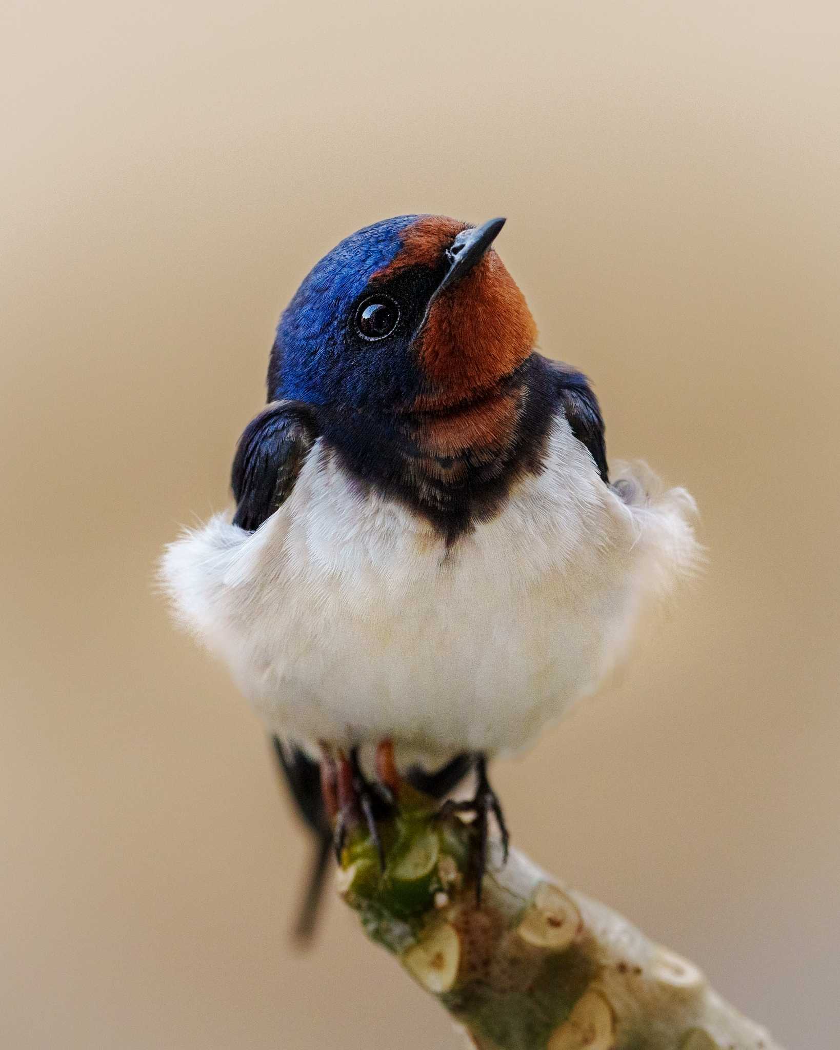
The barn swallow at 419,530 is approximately 44 millimetres in width.
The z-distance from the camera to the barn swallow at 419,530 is 142 millimetres.
